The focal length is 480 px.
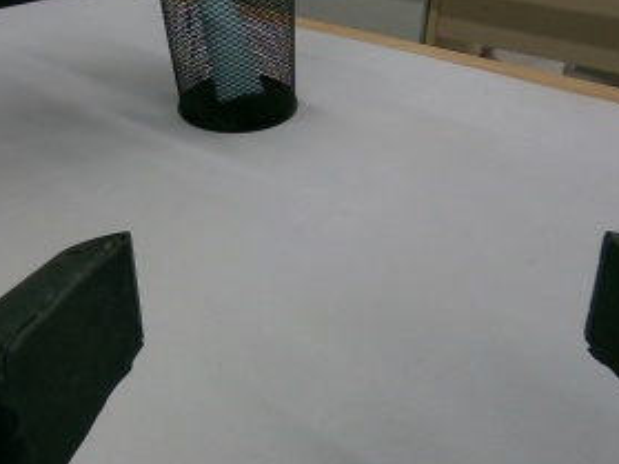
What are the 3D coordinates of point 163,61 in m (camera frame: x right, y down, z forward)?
(-0.125, -0.147, 0.411)

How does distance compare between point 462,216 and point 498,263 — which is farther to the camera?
point 462,216

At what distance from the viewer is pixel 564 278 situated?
0.690 ft

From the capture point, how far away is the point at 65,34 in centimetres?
46.6

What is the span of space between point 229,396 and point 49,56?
0.38 meters

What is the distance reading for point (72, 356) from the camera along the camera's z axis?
68mm

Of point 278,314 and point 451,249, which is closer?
point 278,314

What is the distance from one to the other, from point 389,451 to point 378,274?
3.12 inches

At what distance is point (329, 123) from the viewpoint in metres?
0.32

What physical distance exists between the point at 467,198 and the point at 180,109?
195 mm

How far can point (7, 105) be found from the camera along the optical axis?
0.34 meters

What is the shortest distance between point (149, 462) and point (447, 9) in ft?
4.95

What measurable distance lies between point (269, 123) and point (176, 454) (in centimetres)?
21.7

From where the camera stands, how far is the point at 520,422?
0.16m

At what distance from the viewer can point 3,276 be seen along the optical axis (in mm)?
208

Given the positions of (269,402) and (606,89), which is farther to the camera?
(606,89)

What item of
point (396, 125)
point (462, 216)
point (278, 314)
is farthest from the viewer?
point (396, 125)

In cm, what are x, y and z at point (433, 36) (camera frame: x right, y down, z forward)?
(38.0, -59.6, 144.6)

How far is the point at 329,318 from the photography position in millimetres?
193

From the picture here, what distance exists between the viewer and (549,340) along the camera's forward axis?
0.605ft

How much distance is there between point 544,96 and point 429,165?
0.15m

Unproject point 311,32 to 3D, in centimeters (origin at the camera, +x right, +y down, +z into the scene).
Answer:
(0.2, -20.1, 47.9)

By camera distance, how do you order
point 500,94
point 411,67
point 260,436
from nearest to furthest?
point 260,436 < point 500,94 < point 411,67
